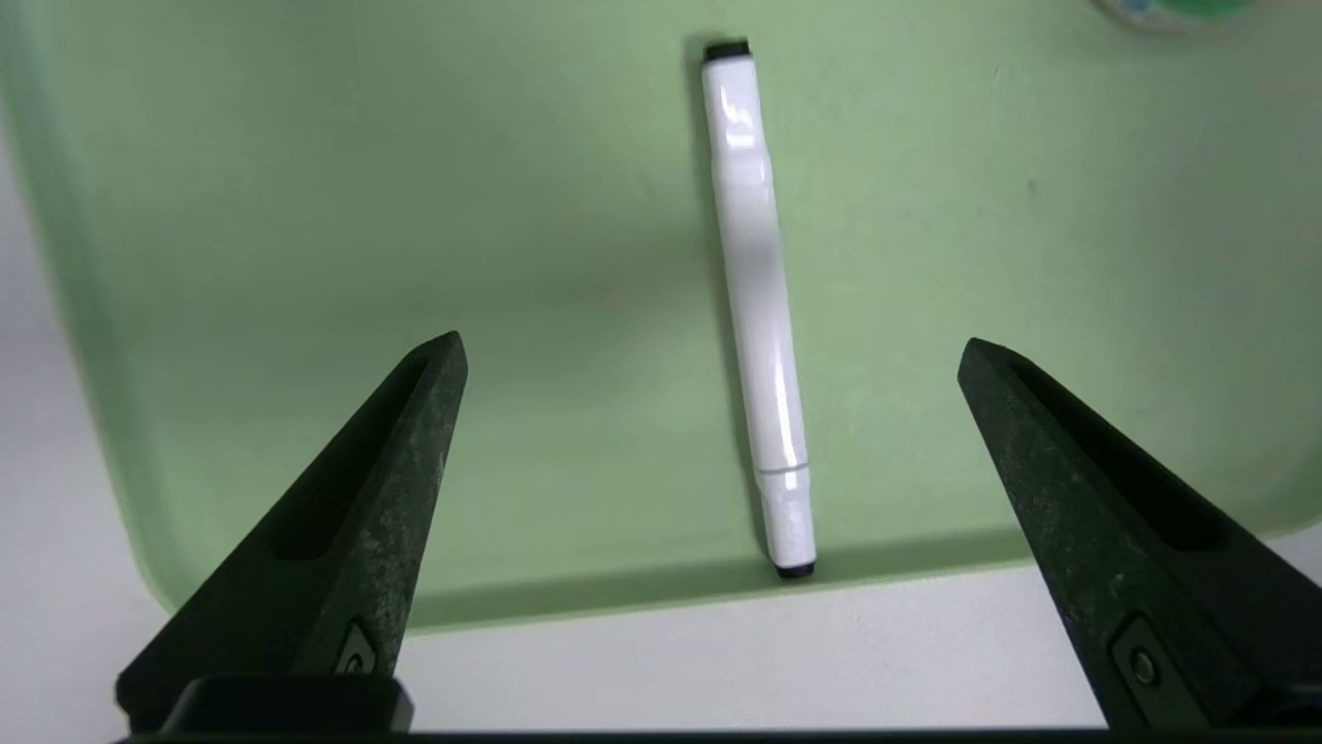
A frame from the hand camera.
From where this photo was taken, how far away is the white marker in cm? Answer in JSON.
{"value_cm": 18.2}
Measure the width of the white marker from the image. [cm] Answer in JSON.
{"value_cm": 1.6}
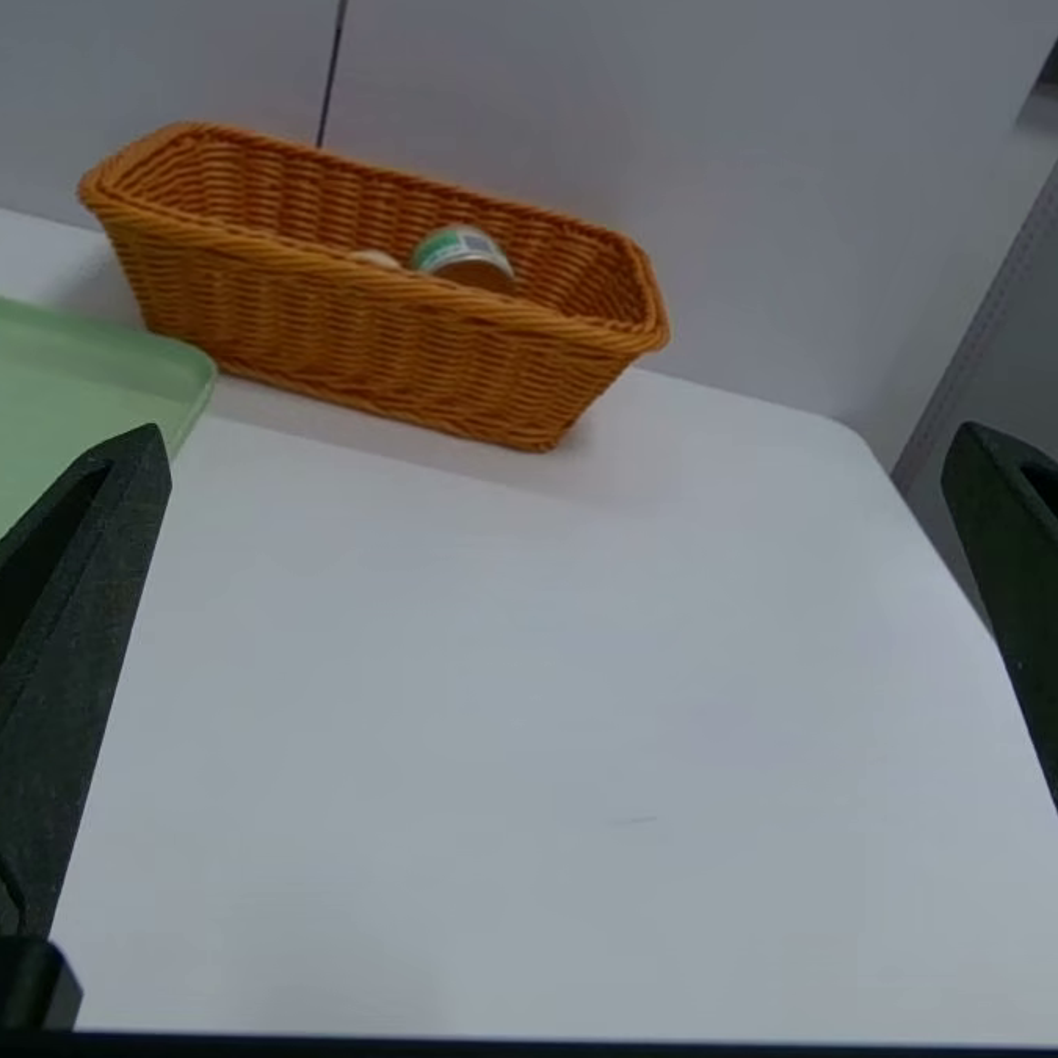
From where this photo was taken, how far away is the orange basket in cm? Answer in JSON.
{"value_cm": 49.4}
